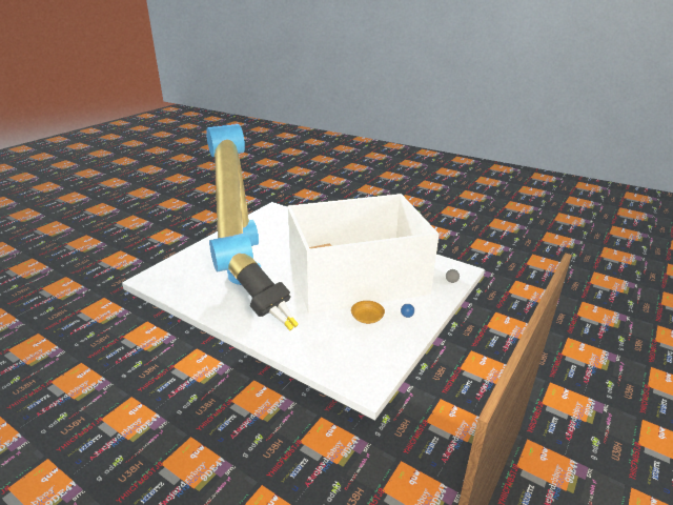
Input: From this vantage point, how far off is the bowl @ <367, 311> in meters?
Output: 1.48 m
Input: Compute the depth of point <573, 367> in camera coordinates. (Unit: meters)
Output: 2.22 m
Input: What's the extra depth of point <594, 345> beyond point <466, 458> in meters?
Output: 0.54 m
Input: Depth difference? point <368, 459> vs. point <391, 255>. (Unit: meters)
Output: 0.35 m
